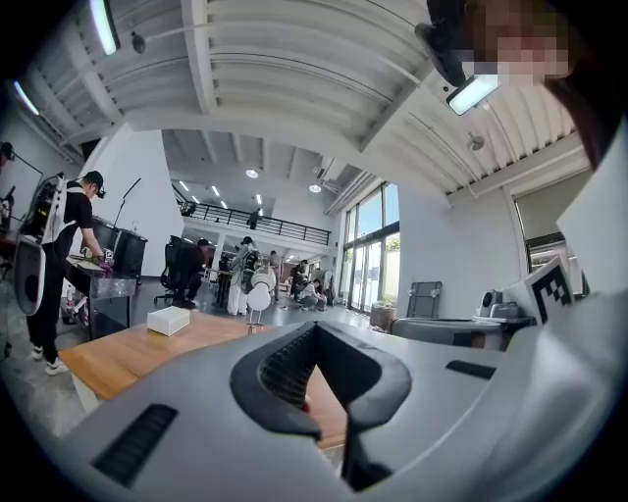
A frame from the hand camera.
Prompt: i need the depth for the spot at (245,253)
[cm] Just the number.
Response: 262.7

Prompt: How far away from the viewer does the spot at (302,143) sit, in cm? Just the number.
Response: 147.4

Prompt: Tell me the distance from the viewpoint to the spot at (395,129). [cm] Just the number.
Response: 129.2

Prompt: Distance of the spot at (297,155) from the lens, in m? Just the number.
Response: 5.660

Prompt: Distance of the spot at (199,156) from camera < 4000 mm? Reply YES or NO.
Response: NO

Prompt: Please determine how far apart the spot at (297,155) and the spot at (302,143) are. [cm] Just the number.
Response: 508.2

